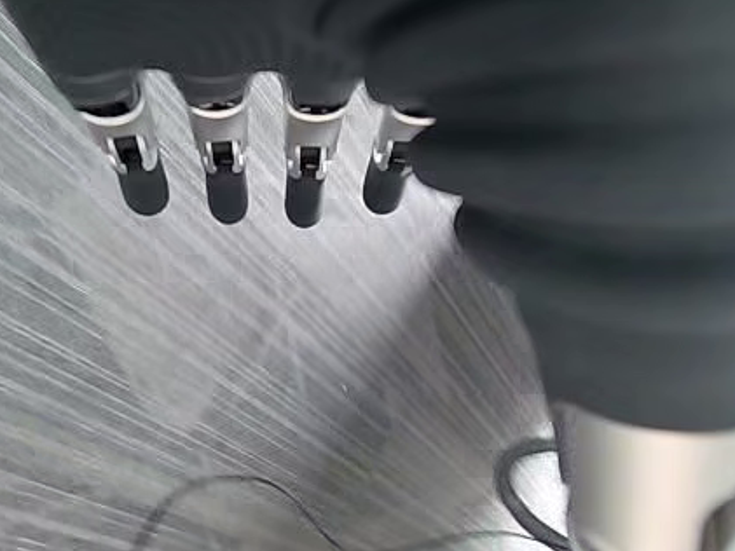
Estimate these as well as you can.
Query: Report the depth value at point (521, 236). Tell me briefly.
Result: Somewhere near 2.9 inches.
Query: Would you say point (44, 412) sits under 50 inches away from the camera?
Result: yep
Query: If you measured from the camera, would point (240, 208) or point (27, 548) be closer? Answer in a sentence.
Result: That's point (240, 208).
Query: Are the camera and point (557, 368) less than 5 inches apart?
Result: yep
Query: Quick one: point (109, 126) or point (273, 452), which is farther out from the camera? Tell me briefly.
Result: Farther: point (273, 452)
